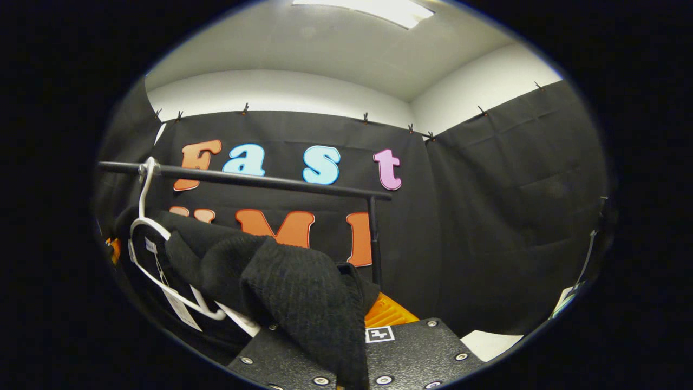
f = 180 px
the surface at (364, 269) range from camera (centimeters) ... 81.7
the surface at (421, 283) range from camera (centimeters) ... 86.9
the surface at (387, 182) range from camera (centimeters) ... 95.6
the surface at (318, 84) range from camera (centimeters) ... 165.4
